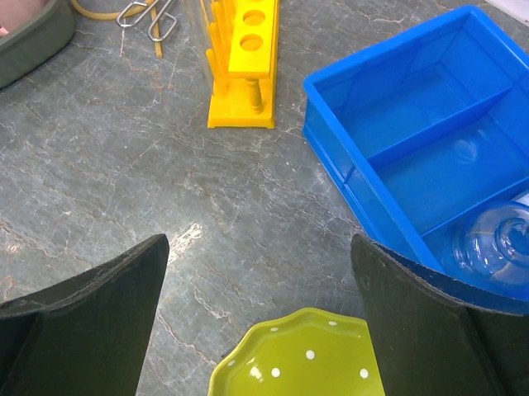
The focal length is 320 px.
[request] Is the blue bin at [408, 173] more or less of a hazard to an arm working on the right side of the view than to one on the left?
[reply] more
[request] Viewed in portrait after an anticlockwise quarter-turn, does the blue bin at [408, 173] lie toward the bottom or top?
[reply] top
